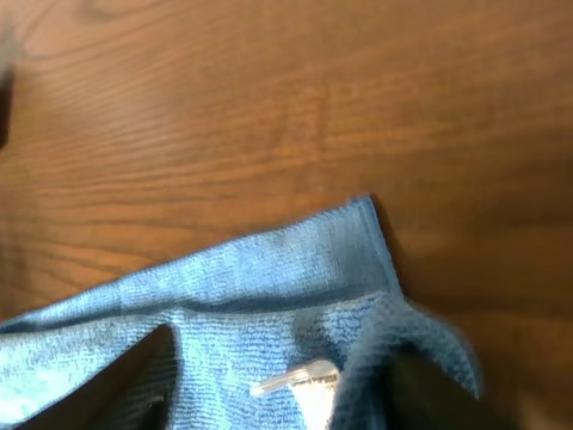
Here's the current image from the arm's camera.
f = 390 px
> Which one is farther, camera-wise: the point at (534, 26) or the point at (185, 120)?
the point at (185, 120)
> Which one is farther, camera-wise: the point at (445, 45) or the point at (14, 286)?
the point at (14, 286)
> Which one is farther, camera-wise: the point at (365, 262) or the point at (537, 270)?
the point at (365, 262)
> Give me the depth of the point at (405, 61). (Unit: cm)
15.5 centimetres
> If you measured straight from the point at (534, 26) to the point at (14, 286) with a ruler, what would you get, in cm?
33.7 centimetres
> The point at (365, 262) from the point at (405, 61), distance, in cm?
8.1 centimetres
